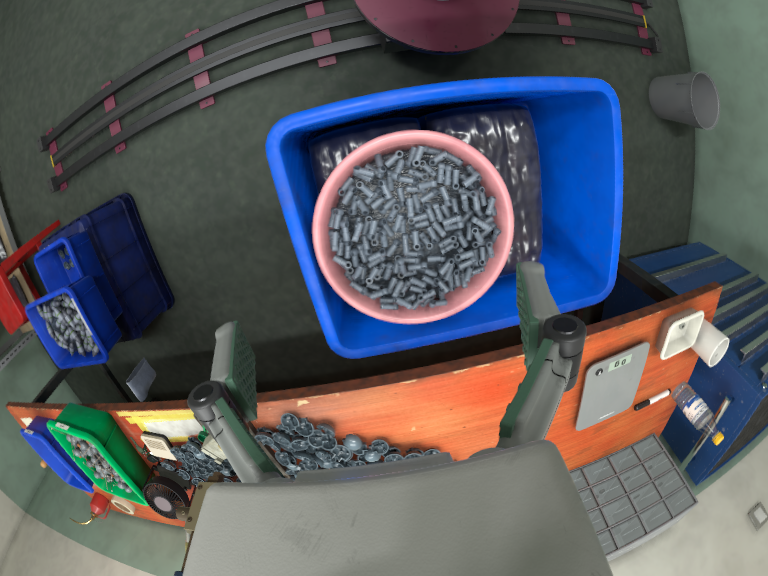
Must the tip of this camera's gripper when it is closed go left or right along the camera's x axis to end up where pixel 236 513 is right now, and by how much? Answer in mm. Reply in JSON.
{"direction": "left", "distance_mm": 26}

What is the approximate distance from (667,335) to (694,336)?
0.128m

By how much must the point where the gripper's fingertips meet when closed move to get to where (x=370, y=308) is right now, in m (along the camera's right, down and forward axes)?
(-0.021, 0.024, 0.429)

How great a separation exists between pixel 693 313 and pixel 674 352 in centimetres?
9.6

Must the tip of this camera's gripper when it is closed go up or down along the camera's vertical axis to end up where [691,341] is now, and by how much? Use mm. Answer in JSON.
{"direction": "down", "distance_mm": 110}

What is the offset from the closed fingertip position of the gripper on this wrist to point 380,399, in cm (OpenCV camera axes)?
(-0.3, 18.1, 38.9)

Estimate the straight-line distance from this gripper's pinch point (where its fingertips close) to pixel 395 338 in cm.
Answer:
47.1

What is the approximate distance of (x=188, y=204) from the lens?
42.79 inches

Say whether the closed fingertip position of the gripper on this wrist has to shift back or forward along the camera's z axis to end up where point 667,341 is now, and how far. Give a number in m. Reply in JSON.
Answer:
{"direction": "forward", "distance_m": 0.332}

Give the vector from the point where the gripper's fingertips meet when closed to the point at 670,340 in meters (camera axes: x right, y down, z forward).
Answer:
(0.649, 0.106, 0.379)

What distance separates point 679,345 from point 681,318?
0.088 m

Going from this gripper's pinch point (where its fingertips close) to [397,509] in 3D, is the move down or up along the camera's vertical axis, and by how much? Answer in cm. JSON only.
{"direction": "down", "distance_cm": 2.6}

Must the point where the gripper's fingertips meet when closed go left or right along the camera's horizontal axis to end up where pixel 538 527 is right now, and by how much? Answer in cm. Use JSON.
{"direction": "right", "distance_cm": 2.8}

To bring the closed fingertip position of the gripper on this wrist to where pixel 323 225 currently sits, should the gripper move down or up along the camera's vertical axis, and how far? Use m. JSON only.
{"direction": "up", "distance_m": 0.113}

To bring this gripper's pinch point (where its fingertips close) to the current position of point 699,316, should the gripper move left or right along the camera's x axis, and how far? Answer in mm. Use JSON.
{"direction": "right", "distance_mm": 693}

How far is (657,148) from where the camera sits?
3.384 ft

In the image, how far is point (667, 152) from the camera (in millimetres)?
1036

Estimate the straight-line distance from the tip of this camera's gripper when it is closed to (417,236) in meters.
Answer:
0.385

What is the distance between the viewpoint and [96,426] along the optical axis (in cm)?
51.8

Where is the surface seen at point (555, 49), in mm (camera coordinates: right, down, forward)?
(633, -880, 872)
